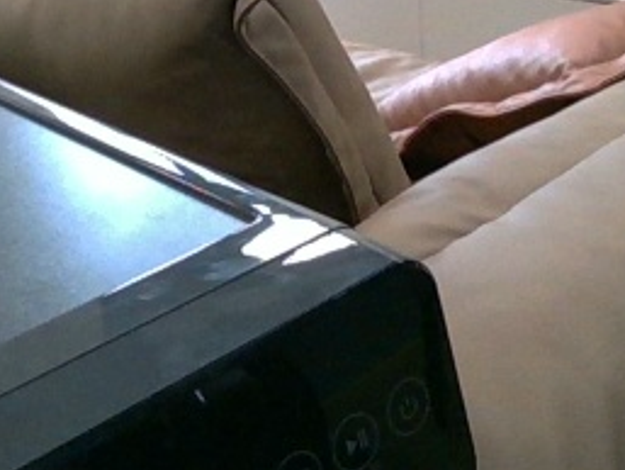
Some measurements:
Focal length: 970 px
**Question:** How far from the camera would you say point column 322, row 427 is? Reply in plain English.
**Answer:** It's roughly 28.0 cm from the lens.

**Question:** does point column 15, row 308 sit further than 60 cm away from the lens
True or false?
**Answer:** False.

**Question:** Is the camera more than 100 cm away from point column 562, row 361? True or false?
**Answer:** False.

